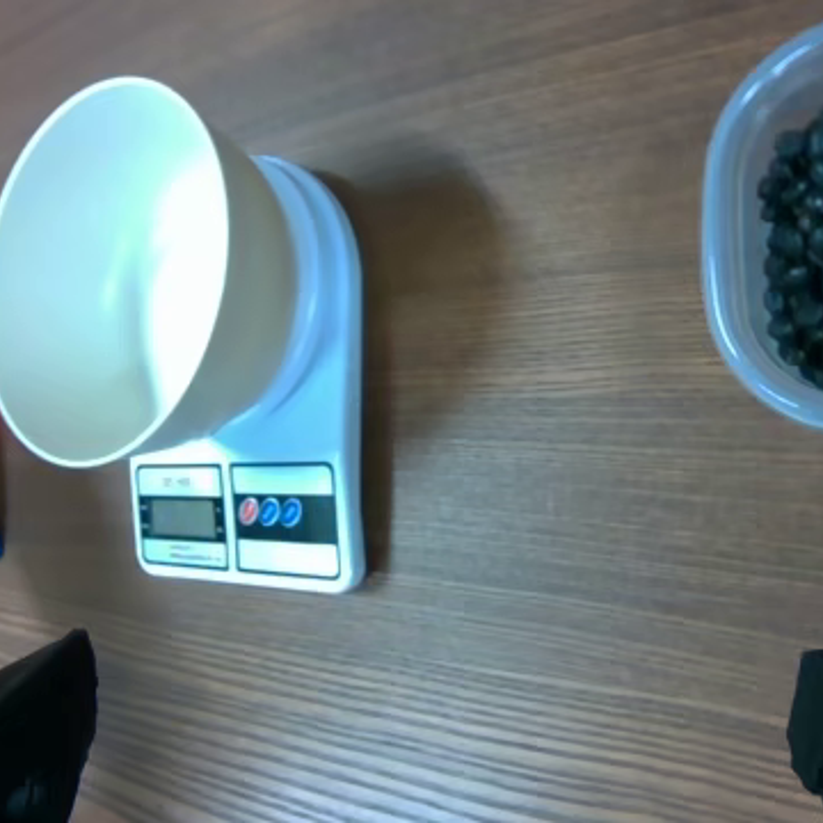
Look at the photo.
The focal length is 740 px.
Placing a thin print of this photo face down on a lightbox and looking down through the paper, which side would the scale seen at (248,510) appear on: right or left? right
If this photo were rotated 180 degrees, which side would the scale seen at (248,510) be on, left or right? right
